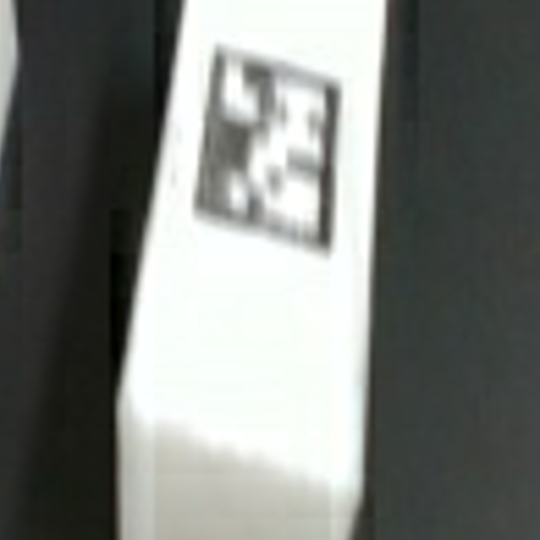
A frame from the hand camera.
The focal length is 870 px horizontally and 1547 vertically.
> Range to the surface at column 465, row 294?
6.2 inches
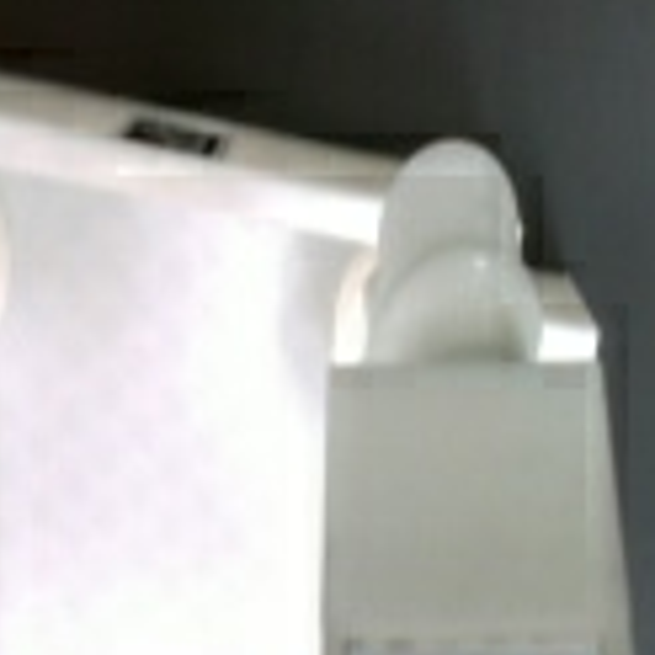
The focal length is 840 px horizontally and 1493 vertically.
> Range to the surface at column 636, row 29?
8.2 inches
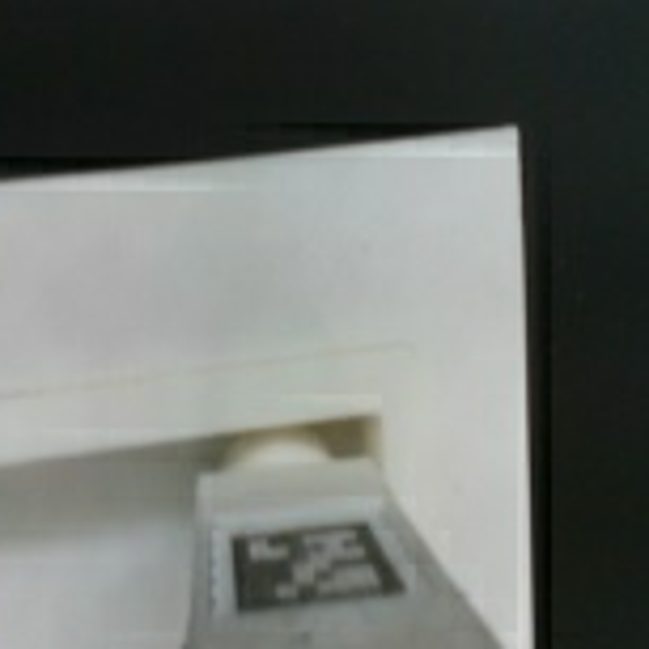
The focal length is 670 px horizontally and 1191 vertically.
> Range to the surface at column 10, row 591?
5.4 inches
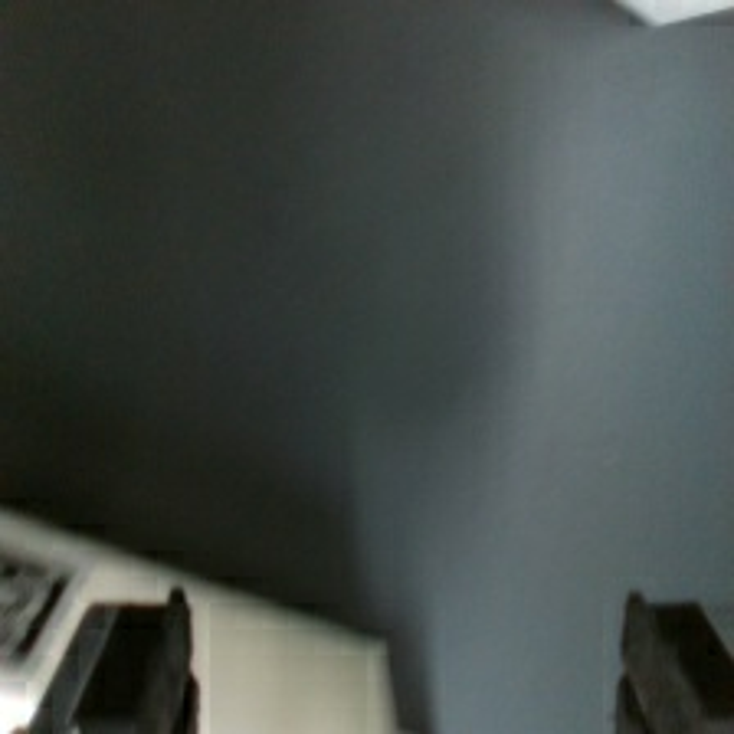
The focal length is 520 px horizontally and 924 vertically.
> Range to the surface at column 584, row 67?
5.0 inches
